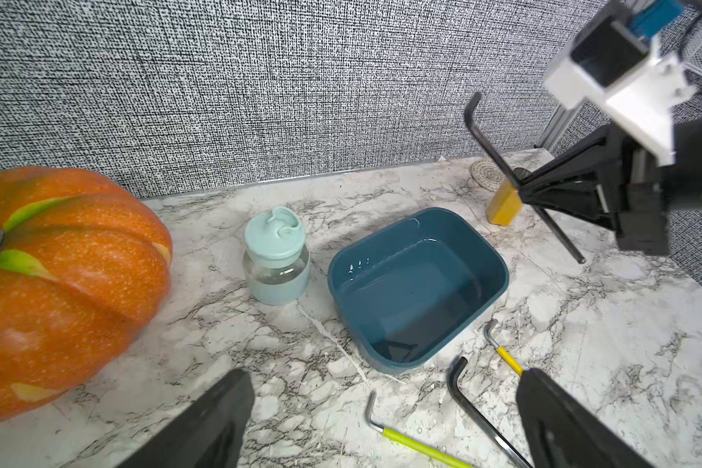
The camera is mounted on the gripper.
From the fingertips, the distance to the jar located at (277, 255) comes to 23.3 cm.
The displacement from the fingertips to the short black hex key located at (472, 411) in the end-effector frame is 11.0 cm right, 24.4 cm down and 13.5 cm forward.
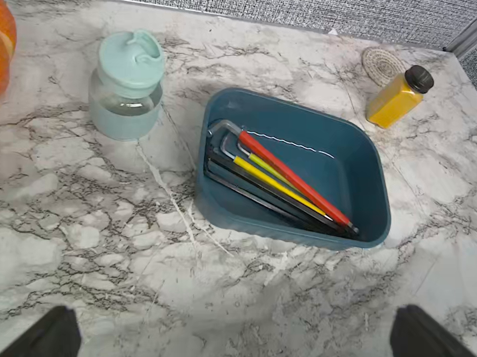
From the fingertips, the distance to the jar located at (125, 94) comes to 27.0 cm.
